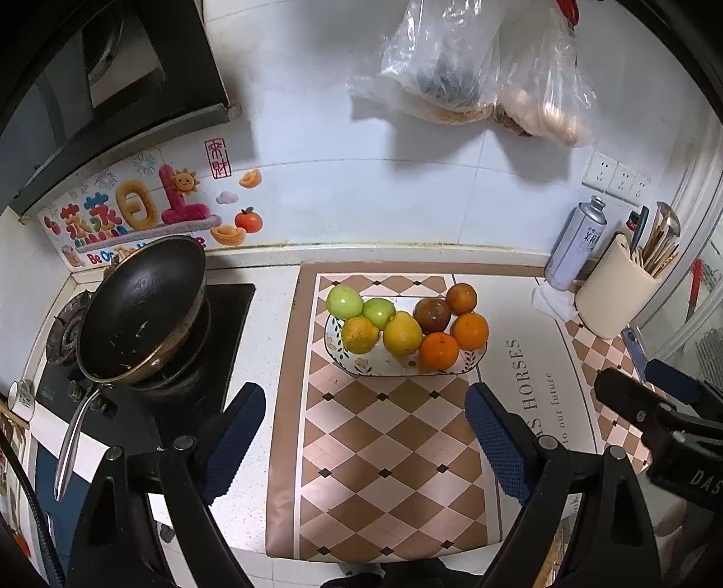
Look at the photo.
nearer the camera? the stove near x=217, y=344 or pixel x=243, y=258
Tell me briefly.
Should be the stove near x=217, y=344.
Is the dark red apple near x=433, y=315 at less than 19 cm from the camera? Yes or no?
no
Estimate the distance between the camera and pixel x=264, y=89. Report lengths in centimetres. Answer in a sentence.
It's about 31.3 cm away.
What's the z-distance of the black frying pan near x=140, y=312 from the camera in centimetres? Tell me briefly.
42.7 cm from the camera.
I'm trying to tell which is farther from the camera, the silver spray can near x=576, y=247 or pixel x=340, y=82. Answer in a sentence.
The silver spray can near x=576, y=247 lies farther out.
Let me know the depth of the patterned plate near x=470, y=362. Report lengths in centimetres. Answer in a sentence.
The patterned plate near x=470, y=362 sits about 42.4 cm away.
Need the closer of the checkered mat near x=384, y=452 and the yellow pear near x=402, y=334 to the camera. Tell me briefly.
the checkered mat
